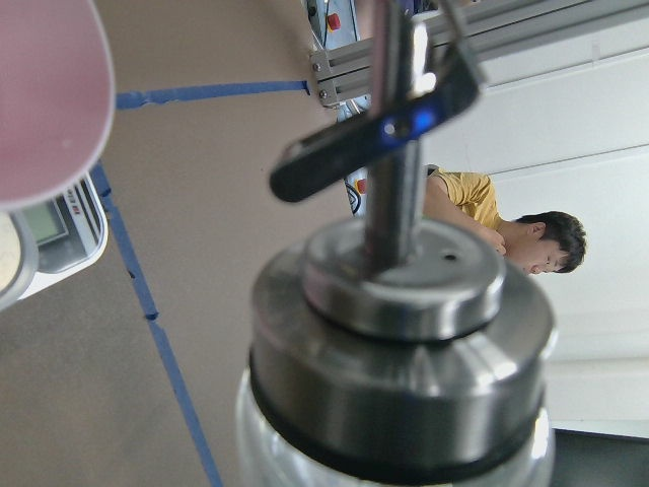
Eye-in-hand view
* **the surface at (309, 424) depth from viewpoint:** 137 mm
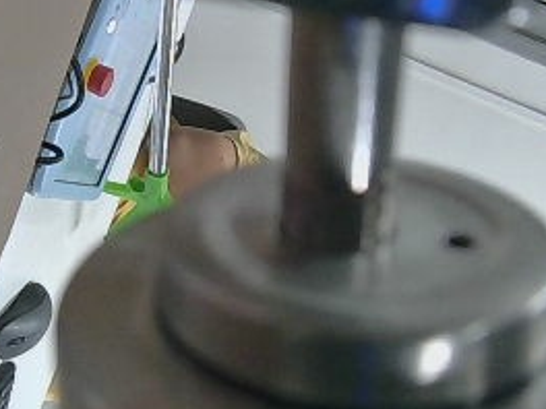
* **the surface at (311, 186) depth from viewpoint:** 152 mm
